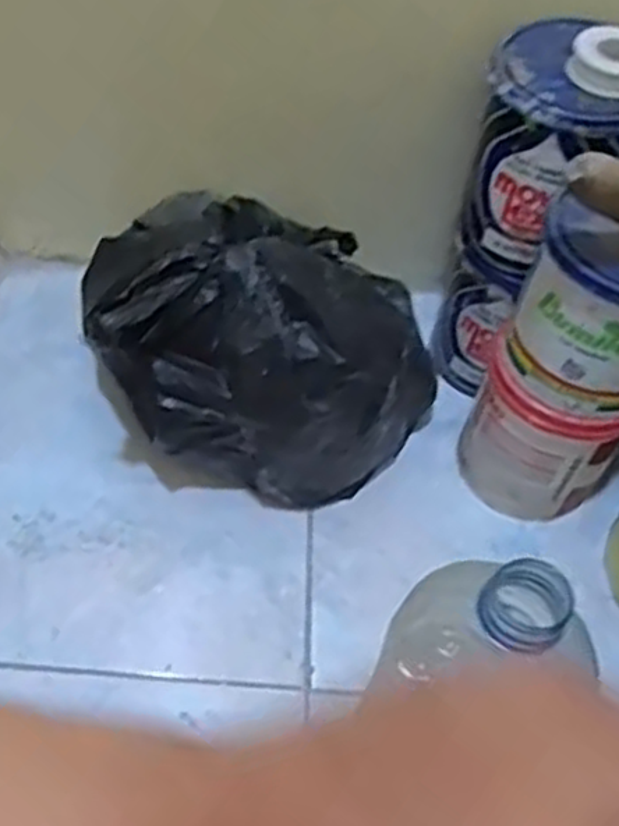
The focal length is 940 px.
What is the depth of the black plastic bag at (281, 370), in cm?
66.8
